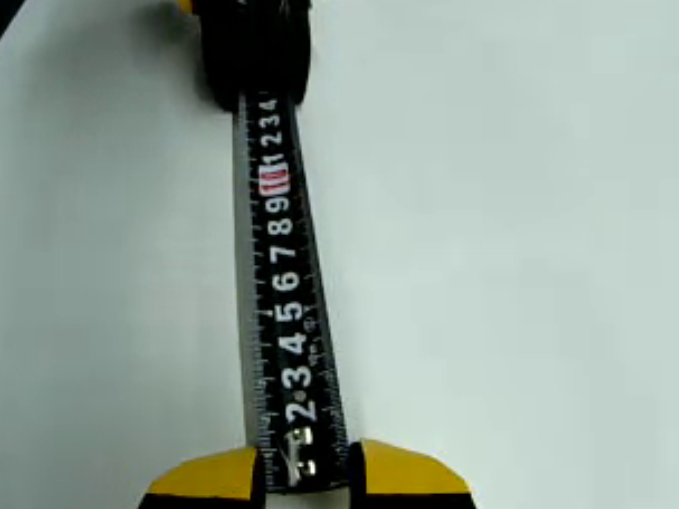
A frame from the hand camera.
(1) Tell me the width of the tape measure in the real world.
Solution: approximately 2.3 cm
